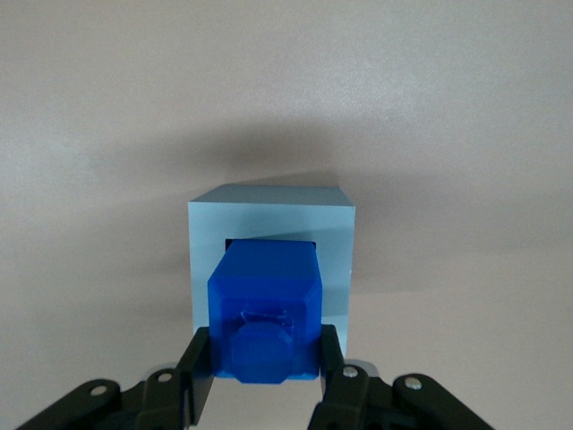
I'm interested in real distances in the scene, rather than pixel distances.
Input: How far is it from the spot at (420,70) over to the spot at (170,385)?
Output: Approximately 9.5 inches
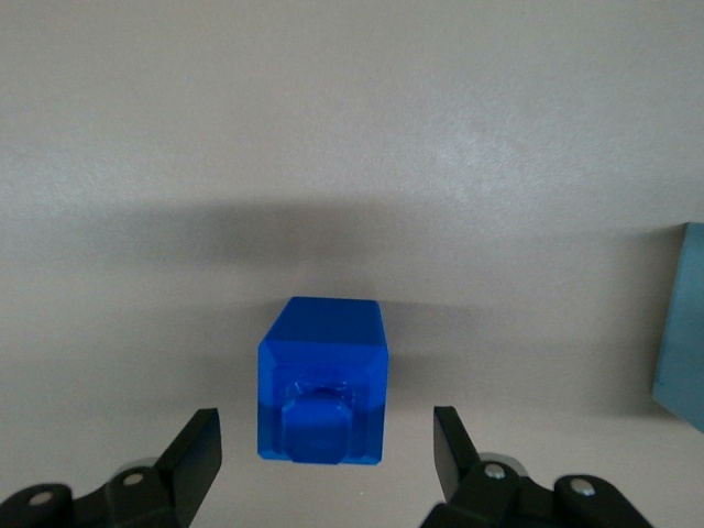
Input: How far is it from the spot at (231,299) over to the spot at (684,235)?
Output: Approximately 8.9 inches
